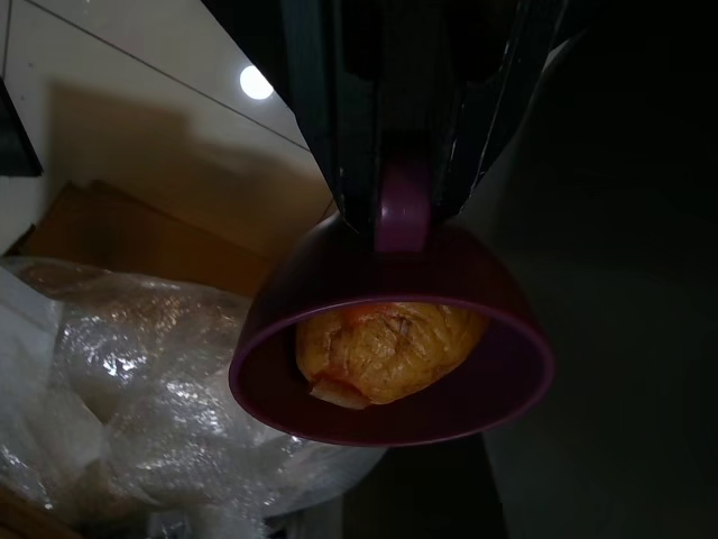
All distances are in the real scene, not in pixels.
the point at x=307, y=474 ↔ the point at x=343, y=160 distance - 67.7 cm
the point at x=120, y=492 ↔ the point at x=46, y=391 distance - 17.0 cm
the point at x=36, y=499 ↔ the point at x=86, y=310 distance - 25.3 cm
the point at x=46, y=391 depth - 57.9 cm
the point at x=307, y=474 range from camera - 66.7 cm
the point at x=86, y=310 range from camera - 57.0 cm
